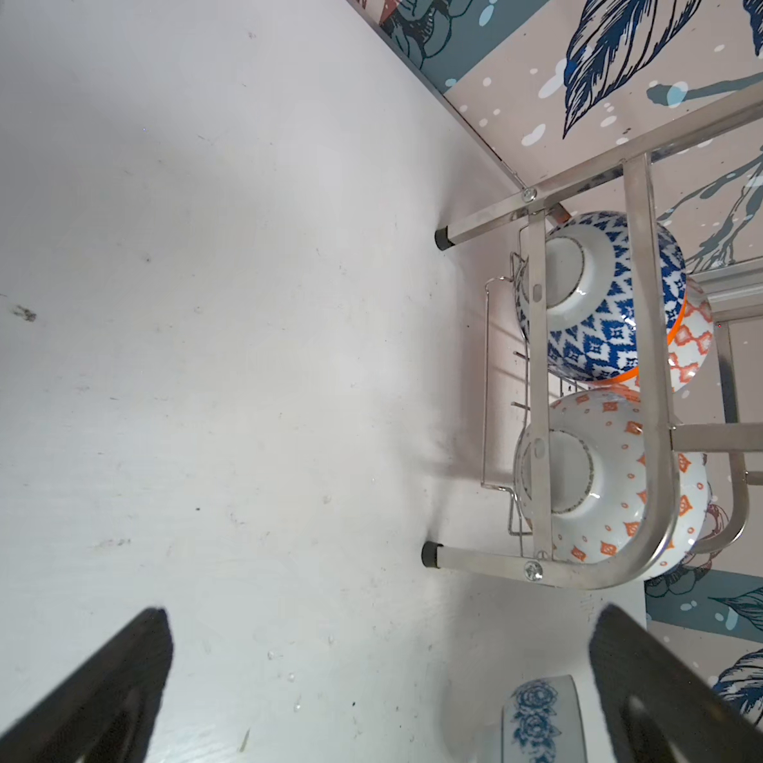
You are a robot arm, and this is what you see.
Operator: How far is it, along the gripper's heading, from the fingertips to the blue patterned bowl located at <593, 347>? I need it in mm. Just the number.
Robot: 197
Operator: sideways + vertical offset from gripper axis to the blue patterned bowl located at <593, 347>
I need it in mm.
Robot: right by 143 and down by 23
